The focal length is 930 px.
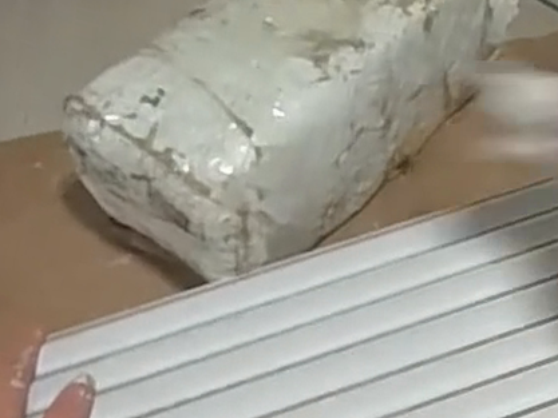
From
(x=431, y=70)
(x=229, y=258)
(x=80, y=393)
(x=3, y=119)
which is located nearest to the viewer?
(x=80, y=393)

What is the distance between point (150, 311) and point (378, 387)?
0.115 meters

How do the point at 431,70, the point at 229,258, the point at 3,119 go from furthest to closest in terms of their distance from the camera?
the point at 3,119
the point at 431,70
the point at 229,258

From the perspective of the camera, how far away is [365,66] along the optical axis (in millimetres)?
458

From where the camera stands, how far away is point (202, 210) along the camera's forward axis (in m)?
0.424

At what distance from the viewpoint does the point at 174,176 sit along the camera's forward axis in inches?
16.64

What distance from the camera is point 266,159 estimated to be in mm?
424

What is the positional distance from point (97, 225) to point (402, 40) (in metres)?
0.202

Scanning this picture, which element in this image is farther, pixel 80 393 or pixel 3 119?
pixel 3 119

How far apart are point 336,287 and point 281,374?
53 mm

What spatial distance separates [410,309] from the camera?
0.431 meters

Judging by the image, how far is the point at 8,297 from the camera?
20.28 inches

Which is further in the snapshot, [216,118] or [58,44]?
[58,44]

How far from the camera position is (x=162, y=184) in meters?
0.431

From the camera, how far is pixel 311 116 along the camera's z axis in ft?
1.433

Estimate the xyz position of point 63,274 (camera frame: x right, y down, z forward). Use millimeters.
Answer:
(-118, 36, 519)

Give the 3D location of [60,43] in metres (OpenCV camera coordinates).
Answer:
(-0.158, -0.120, 0.676)

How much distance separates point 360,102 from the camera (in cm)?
46.2

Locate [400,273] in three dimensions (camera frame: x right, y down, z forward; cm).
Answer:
(5.8, 3.1, 44.6)

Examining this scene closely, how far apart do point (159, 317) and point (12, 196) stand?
166 mm

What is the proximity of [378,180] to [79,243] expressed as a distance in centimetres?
17.1

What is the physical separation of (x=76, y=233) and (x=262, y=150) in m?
0.161

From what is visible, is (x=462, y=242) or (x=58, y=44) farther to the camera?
(x=58, y=44)
